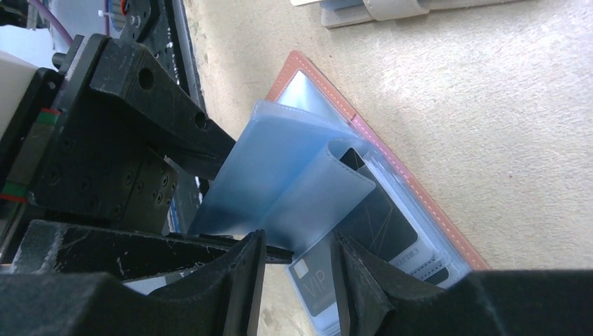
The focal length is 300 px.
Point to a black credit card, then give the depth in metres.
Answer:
[380,217], 0.139 metres

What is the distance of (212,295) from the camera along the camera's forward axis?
72mm

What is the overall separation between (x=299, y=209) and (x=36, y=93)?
113 millimetres

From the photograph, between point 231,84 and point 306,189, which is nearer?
point 306,189

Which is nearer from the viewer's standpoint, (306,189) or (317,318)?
(306,189)

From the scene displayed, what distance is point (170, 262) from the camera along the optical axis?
12.6 cm

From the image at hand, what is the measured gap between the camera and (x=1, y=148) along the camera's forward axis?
0.299ft

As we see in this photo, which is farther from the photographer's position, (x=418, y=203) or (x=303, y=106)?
(x=303, y=106)

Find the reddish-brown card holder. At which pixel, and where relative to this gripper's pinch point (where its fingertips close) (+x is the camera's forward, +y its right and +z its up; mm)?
(419, 189), offset (-4, 57, 28)

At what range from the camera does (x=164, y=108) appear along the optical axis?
118 mm

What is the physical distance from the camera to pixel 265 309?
233 mm

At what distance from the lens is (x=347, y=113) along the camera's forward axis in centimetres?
16.7

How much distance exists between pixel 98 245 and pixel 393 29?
0.152m

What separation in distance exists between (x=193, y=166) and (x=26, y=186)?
0.074 metres

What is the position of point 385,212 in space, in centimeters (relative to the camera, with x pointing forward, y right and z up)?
(13.7, 3.8, -1.8)

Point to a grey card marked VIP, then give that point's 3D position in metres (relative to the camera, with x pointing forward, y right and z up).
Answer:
(314,283), at (0.173, 0.007, -0.064)

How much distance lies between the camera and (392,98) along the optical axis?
0.487ft

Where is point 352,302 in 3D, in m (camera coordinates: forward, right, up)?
(0.104, 0.017, -0.045)

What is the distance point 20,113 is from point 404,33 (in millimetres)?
153

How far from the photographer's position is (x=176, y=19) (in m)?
0.308
